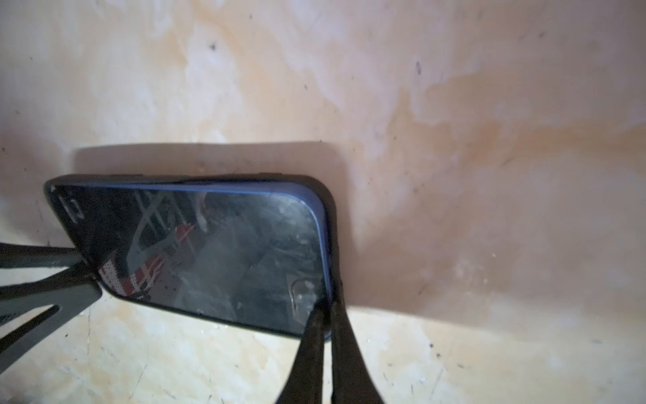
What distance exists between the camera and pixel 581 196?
61mm

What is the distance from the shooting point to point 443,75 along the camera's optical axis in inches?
2.39

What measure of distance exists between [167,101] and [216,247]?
0.06 meters

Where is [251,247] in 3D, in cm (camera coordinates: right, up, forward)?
(-3.1, -1.9, 9.1)

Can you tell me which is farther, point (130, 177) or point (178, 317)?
point (178, 317)

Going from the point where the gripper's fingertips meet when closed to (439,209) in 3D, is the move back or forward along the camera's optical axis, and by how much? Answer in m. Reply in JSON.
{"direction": "back", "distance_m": 0.021}

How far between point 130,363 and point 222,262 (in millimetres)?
171

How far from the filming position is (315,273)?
0.09m

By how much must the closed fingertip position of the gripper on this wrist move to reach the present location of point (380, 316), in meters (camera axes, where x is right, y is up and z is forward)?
(0.023, 0.004, 0.000)

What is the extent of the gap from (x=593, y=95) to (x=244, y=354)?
175 millimetres

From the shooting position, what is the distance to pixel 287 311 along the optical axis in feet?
0.33

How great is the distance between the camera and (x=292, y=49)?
69 millimetres

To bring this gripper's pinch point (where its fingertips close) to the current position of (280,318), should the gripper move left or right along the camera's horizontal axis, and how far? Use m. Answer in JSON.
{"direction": "left", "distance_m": 0.020}

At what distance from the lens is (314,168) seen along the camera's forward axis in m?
0.08

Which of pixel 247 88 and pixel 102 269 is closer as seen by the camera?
pixel 247 88

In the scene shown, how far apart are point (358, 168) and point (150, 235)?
0.10 metres

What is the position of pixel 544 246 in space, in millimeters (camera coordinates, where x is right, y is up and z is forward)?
(66, -14, 68)

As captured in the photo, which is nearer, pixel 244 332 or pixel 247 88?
pixel 247 88

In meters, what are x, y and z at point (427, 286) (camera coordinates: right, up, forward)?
(0.037, -0.031, 0.083)

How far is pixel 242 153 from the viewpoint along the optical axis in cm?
8.6

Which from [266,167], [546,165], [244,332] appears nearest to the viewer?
[546,165]

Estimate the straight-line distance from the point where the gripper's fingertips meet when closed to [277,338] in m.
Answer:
0.04

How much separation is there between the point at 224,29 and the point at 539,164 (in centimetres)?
10.1

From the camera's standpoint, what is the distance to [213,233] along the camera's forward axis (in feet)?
0.30

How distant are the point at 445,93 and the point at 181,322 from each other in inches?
6.91

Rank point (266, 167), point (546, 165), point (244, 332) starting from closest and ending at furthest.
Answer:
point (546, 165), point (266, 167), point (244, 332)

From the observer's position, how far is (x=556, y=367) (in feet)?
0.26
